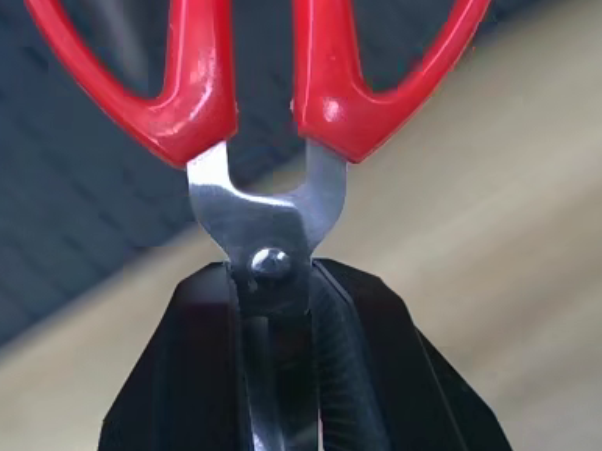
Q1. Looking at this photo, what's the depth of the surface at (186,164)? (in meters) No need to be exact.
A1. 0.09 meters

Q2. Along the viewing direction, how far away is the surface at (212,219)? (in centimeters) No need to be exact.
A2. 9 centimeters

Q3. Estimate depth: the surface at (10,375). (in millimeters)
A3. 353 millimeters

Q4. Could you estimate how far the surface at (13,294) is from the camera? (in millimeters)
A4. 375 millimeters

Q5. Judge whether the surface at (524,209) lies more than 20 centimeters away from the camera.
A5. yep

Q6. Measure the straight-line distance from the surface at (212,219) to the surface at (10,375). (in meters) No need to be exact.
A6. 0.32 meters

